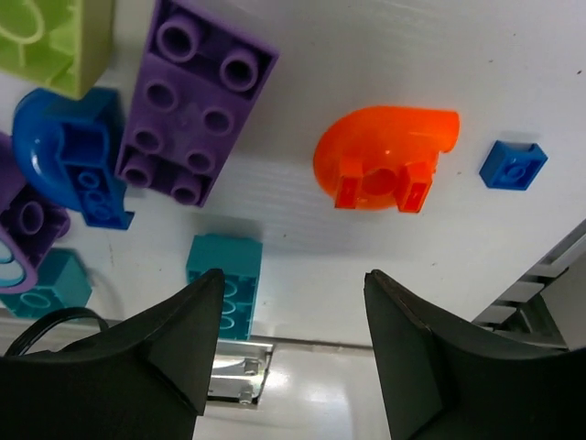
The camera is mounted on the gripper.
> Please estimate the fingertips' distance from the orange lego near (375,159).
The gap is 58 mm.
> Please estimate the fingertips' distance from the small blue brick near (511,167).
The gap is 92 mm.
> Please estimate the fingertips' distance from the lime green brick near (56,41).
The gap is 107 mm.
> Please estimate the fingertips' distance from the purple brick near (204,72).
The gap is 85 mm.
